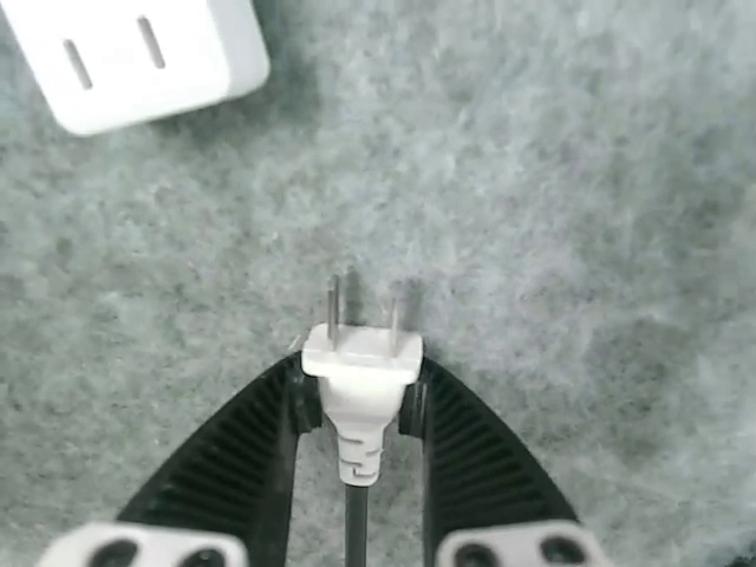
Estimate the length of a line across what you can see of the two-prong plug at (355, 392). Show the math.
Real size ≈ 2.1 cm
Edge pixels: (305, 372), (398, 410)
Size in the image = sqrt((398 - 305)^2 + (410 - 372)^2) = 100 px
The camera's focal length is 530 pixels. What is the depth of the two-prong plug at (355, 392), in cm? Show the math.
Depth = focal length * real size / size in the image = 530 * 2.1 / 100 = 11.1 cm
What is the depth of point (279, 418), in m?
0.10
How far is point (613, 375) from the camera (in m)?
0.12
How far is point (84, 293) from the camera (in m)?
0.11
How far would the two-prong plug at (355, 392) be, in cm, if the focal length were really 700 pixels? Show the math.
Depth = focal length * real size / size in the image = 700 * 2.1 / 100 = 14.7 cm
